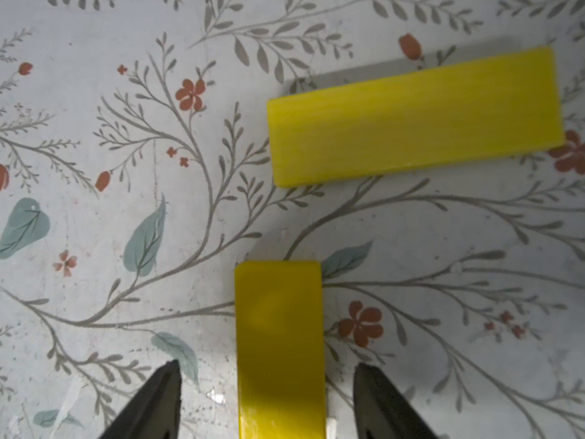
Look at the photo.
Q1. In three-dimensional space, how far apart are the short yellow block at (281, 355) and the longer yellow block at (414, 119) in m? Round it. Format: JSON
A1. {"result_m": 0.08}

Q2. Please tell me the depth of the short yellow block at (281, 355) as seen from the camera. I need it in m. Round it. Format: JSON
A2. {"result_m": 0.11}

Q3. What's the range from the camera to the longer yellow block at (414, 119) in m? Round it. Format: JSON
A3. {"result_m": 0.10}

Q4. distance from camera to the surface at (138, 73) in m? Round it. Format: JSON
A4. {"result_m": 0.13}

